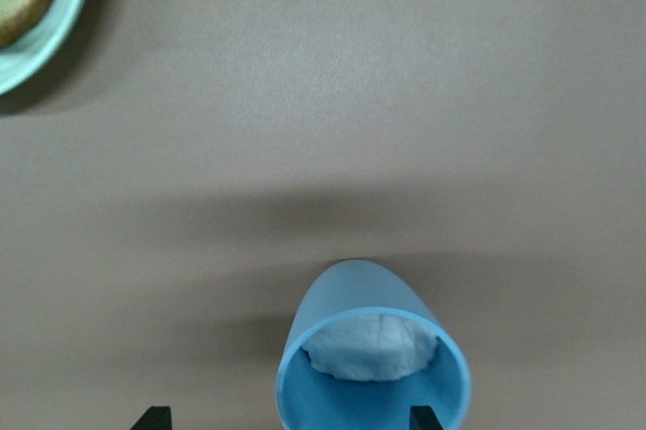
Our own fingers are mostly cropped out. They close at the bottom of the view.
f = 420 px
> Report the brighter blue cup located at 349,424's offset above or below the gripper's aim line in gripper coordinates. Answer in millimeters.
It's 29 millimeters down.
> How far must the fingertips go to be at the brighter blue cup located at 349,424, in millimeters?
64 millimeters from the fingertips.
